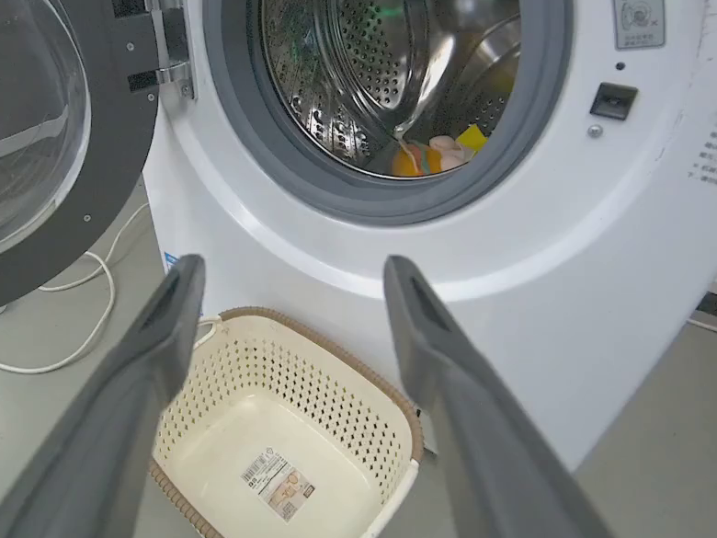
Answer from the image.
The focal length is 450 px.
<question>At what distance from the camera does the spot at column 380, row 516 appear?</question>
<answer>40.0 centimetres</answer>
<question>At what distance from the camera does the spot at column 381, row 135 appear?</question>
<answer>80.6 centimetres</answer>
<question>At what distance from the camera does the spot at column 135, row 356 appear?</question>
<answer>7.7 centimetres</answer>
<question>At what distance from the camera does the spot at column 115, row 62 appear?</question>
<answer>40.2 centimetres</answer>
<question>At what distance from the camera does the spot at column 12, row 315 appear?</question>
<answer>73.3 centimetres</answer>
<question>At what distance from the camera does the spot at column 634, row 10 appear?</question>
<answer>28.4 centimetres</answer>
